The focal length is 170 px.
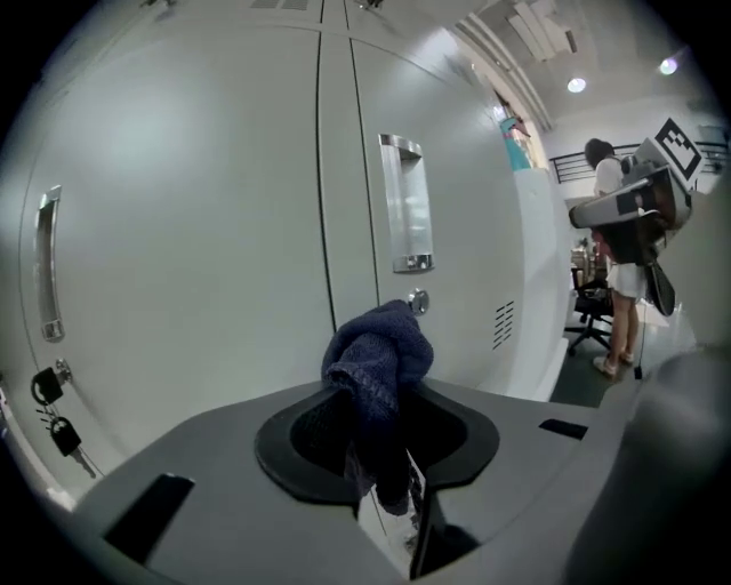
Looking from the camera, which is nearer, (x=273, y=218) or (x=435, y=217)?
(x=273, y=218)

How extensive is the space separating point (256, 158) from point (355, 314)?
0.371ft

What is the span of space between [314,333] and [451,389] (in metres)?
0.083

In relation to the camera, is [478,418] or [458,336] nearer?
[478,418]

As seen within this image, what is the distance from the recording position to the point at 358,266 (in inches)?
4.29

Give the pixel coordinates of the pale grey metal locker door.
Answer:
(184, 218)

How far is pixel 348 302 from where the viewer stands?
0.357 feet

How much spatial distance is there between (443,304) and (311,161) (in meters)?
0.150

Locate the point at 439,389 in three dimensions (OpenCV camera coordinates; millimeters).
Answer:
(37, 51, 80)

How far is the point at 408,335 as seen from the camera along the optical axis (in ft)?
0.314

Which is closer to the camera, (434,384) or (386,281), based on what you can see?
(434,384)

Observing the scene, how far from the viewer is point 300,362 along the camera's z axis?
0.099 m

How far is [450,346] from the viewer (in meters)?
0.159

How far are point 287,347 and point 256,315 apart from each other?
0.085 feet

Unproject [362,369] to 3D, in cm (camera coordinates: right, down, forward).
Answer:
(-0.3, 3.8, 8.1)

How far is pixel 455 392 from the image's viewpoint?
0.073m

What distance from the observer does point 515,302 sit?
0.226 meters

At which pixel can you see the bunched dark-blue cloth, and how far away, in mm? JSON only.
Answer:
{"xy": [379, 349], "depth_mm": 92}

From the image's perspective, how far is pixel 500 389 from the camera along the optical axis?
23.8 centimetres
